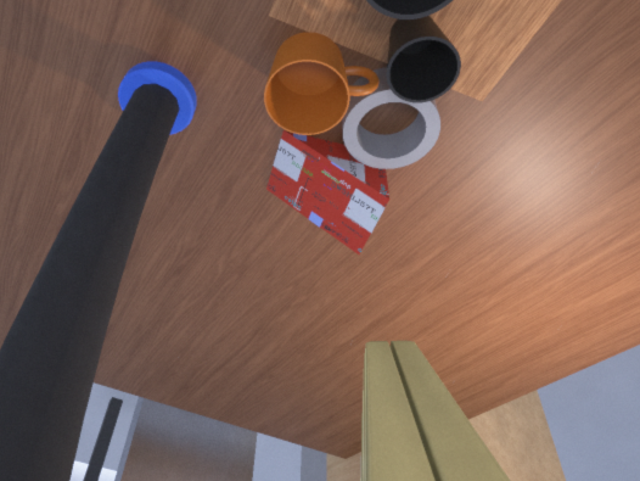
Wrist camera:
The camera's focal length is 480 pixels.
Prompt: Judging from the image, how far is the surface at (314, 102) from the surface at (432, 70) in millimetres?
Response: roughly 134mm

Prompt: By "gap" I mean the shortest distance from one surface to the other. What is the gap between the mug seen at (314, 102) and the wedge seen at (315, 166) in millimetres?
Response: roughly 54mm

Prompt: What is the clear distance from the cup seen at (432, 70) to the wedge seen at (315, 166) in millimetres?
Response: roughly 123mm

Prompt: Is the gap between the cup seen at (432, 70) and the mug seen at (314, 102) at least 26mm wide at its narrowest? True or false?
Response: false

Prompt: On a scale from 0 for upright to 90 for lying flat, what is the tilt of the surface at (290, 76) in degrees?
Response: roughly 90 deg

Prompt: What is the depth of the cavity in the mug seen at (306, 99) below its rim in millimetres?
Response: roughly 71mm

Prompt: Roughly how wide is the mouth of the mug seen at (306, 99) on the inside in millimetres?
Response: roughly 83mm

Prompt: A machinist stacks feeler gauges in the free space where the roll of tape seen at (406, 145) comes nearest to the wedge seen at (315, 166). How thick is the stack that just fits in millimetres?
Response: roughly 11mm

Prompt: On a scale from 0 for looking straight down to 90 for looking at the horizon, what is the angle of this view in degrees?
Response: roughly 47 deg

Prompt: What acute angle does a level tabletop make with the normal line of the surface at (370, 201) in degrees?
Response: roughly 57 deg

